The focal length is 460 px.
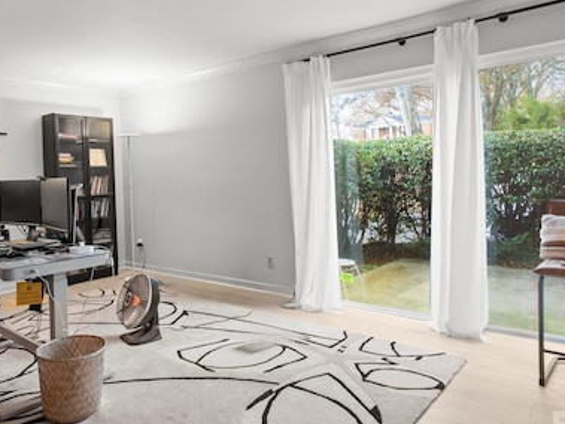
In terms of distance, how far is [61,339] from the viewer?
96.4 inches

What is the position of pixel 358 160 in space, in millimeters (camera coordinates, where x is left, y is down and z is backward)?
(-678, -480, -4305)

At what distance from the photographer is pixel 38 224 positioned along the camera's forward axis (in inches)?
119

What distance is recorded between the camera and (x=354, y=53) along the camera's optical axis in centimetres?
411

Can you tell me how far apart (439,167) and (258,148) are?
1.82 metres

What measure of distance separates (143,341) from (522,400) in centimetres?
232

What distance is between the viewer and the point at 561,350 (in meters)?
3.33

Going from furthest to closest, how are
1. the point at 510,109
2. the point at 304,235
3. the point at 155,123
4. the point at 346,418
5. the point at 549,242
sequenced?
the point at 155,123, the point at 304,235, the point at 510,109, the point at 549,242, the point at 346,418

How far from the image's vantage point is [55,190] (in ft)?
9.53

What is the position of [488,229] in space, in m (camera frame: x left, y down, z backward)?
(-1.51, 0.11, -3.66)

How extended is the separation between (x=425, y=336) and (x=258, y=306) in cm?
144

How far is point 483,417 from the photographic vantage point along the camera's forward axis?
2.42 m

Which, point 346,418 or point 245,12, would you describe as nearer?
point 346,418

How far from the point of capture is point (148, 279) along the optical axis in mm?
3404

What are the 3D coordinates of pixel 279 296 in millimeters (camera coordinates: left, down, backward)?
(48, 821, -4655)

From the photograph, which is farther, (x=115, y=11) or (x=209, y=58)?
(x=209, y=58)

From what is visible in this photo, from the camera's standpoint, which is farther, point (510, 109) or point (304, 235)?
point (304, 235)

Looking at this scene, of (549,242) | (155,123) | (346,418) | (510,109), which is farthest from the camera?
(155,123)

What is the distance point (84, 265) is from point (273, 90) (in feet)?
8.68

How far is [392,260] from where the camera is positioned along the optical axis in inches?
166

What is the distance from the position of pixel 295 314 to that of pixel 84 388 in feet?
7.05

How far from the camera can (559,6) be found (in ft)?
10.5

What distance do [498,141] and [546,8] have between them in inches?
36.4
